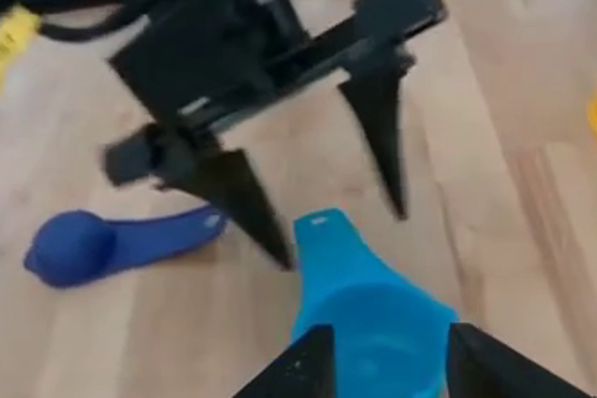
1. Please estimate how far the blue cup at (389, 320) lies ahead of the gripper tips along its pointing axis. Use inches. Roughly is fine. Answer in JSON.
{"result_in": 6}
